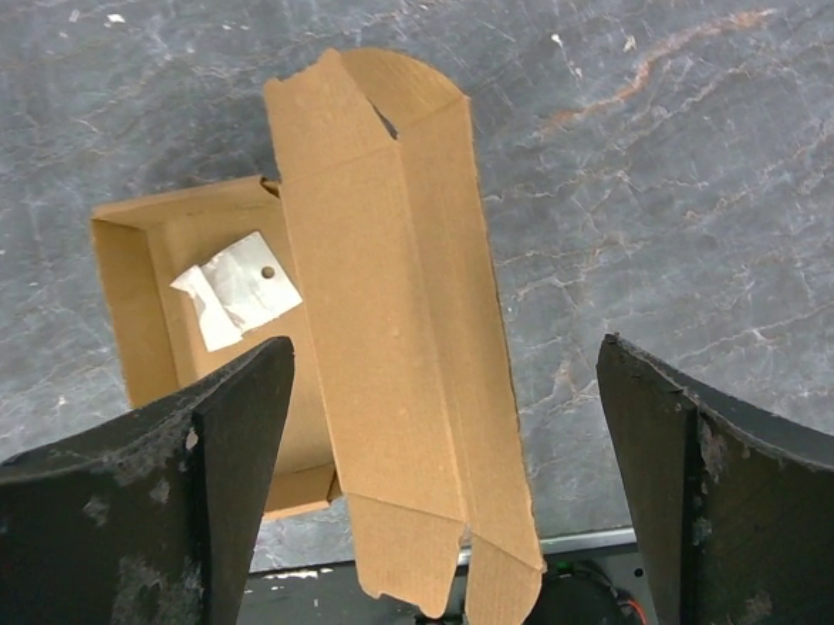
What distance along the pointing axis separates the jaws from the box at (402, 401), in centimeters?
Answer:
about 4.2 centimeters
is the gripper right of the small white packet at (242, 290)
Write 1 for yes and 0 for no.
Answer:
1
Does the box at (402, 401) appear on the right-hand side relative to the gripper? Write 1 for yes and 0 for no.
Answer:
0
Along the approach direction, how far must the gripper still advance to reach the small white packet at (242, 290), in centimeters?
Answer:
about 13.2 centimeters
